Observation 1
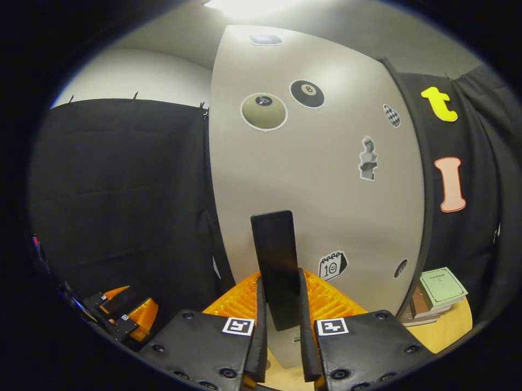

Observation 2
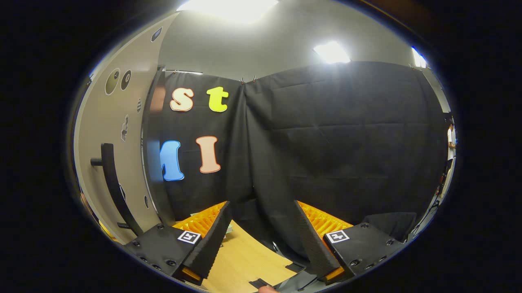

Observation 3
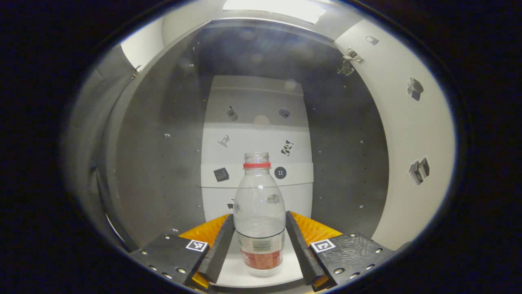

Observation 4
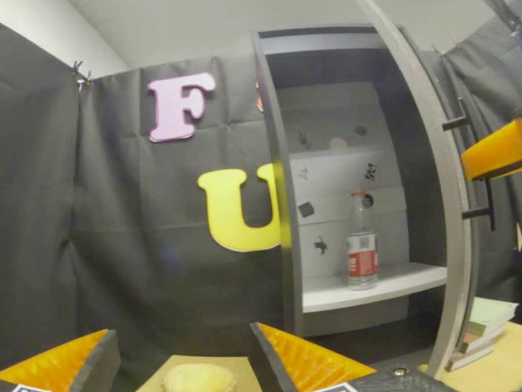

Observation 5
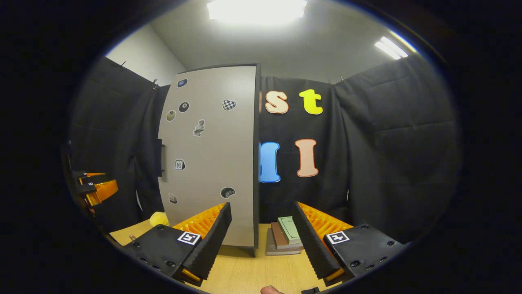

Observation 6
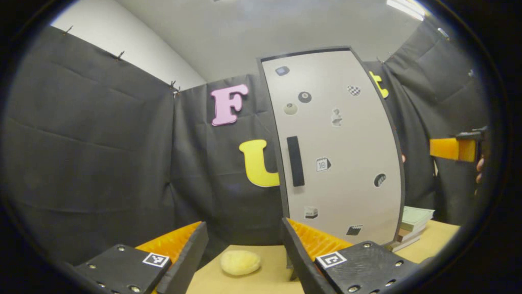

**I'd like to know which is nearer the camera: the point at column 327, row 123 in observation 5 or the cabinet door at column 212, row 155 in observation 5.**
the cabinet door at column 212, row 155 in observation 5

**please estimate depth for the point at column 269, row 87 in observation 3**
47.9 centimeters

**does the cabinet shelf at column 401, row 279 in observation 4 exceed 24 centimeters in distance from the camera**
yes

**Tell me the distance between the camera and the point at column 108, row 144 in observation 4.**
104.0 centimeters

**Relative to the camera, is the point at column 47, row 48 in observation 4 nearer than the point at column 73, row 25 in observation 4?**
yes

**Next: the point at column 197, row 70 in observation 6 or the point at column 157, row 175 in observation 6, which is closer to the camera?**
the point at column 157, row 175 in observation 6

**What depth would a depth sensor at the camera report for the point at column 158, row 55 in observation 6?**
143.2 centimeters

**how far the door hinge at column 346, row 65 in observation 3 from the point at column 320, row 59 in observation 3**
12.1 centimeters

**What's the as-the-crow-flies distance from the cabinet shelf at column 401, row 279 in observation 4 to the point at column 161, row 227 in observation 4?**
79.2 centimeters

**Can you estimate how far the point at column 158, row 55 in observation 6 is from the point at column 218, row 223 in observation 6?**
217.6 centimeters

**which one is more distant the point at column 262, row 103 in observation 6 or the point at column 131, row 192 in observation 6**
the point at column 262, row 103 in observation 6

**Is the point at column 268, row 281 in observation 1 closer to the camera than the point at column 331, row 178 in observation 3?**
yes

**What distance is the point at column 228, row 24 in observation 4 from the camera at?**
215.7 centimeters

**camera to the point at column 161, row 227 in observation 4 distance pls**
97.3 centimeters

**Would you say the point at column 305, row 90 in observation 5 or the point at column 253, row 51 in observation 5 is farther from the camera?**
the point at column 253, row 51 in observation 5

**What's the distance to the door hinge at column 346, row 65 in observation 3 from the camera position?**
22.6 centimeters

